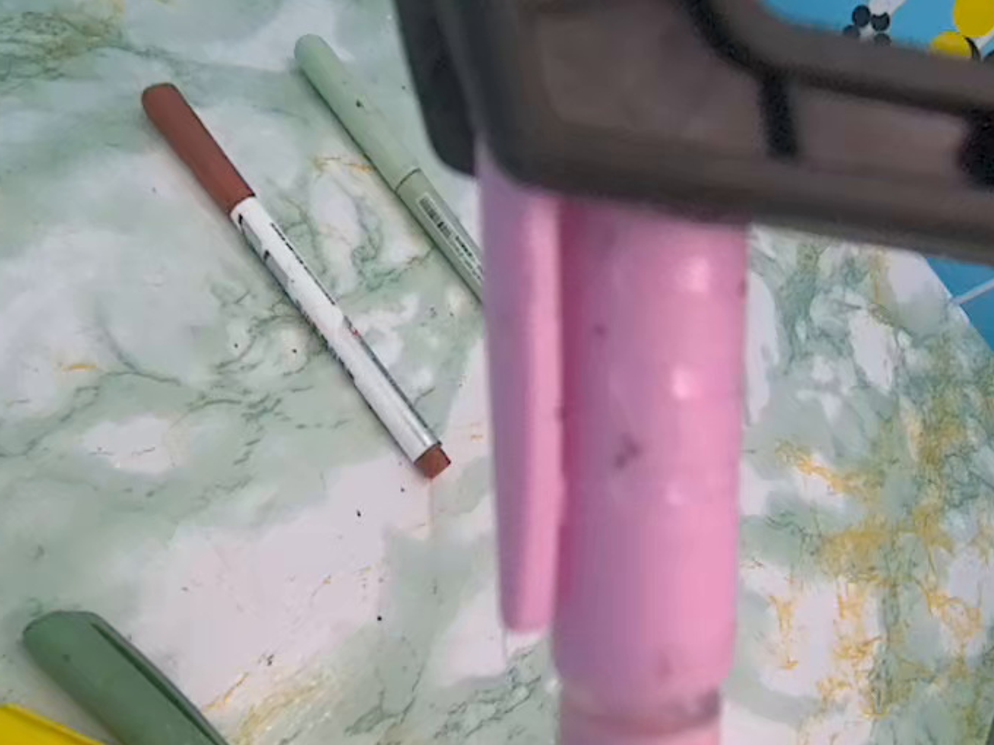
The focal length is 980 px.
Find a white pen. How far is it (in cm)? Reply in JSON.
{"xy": [170, 113], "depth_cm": 30.2}
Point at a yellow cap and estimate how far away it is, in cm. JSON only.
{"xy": [3, 734], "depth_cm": 21.2}
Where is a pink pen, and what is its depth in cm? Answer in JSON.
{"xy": [617, 289], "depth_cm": 6.0}
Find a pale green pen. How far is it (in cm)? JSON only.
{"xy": [325, 70], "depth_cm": 35.0}
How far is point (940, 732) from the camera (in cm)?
43.1
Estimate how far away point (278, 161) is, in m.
0.33
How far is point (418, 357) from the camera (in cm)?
33.7
